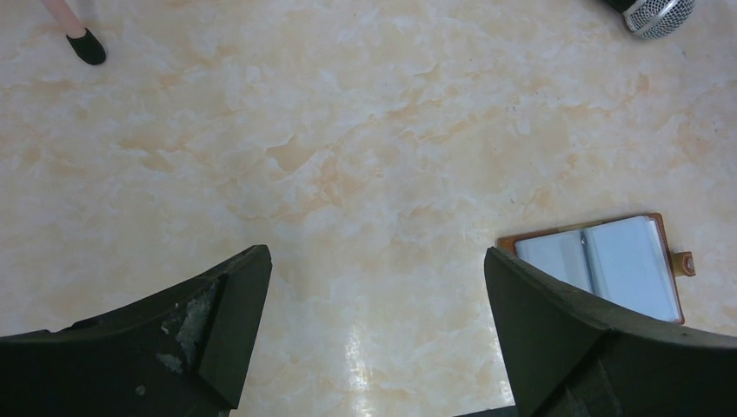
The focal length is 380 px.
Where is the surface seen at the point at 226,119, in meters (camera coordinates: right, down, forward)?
(-0.129, -0.078, 0.326)

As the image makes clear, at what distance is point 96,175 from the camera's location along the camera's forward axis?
0.311 meters

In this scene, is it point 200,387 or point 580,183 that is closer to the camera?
point 200,387

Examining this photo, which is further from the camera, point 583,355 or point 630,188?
point 630,188

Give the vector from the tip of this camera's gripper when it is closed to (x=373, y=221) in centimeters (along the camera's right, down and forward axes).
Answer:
(-0.1, -0.8, 18.0)

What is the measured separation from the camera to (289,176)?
326 millimetres

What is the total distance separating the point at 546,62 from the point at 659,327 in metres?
0.349

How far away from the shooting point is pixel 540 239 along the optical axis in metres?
0.333

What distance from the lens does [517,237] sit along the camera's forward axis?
34.0 cm

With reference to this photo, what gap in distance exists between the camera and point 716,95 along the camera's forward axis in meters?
0.375

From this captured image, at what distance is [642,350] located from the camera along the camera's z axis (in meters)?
0.060

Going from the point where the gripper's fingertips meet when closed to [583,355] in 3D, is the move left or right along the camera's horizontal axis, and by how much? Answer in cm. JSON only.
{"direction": "right", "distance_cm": 4.3}

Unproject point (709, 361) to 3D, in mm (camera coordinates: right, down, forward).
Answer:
(44, 20, 48)

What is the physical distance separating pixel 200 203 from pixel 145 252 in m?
0.059

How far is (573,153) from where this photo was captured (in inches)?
13.92

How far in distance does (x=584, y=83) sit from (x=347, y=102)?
0.760ft

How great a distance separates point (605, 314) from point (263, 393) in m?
0.296

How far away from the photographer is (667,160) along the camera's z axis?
362mm

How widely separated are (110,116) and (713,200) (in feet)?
1.844

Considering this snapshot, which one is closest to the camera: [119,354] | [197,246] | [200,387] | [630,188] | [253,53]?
[119,354]

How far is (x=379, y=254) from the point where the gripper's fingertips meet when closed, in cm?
17.9

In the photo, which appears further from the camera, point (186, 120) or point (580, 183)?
point (580, 183)

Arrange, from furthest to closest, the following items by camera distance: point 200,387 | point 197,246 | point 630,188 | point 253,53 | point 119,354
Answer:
1. point 630,188
2. point 253,53
3. point 197,246
4. point 200,387
5. point 119,354

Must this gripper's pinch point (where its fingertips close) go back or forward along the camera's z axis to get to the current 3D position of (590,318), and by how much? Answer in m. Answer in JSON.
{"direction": "back", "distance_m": 0.071}

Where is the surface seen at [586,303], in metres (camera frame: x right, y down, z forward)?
(0.050, 0.022, 0.088)

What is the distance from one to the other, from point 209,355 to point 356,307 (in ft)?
0.753

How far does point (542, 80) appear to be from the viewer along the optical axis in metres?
0.358
